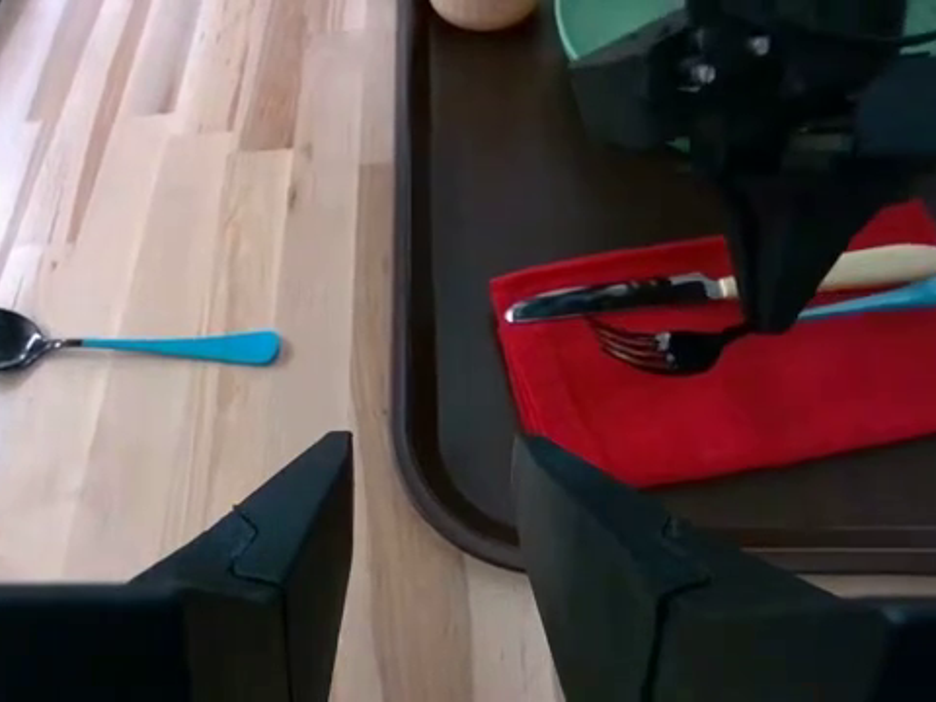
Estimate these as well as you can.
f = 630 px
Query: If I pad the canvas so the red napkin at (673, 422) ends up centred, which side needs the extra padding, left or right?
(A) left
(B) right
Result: (B) right
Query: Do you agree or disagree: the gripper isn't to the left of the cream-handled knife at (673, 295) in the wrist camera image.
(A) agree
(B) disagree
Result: (B) disagree
